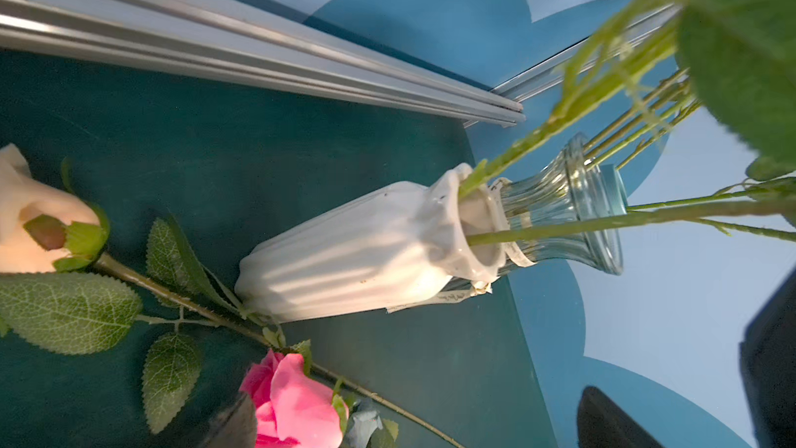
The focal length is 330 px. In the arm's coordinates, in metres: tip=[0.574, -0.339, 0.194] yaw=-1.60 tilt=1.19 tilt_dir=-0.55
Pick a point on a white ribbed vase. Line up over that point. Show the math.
White ribbed vase: pixel (359, 255)
Spot straight below the gripper: (196, 388)
Gap right in the image ≈ 0.022 m
Gap up in the image ≈ 0.056 m
Image right, in the arm's axes = (cos(yaw), sin(yaw)) = (cos(-1.60), sin(-1.60)) = (-0.029, -1.000)
Image up, in the arm's axes = (-sin(yaw), cos(yaw)) = (1.000, -0.029)
Move = gap right × image right + gap up × image up = 0.022 × (-0.029, -1.000) + 0.056 × (1.000, -0.029) = (0.055, -0.024) m
Goal = tip + move = (0.574, -0.339) + (0.055, -0.024) = (0.629, -0.363) m
Length of the move = √(0.055² + (-0.024)²) = 0.060 m
Lined up before moving (within 0.02 m)? 0.060 ≥ 0.02, so no
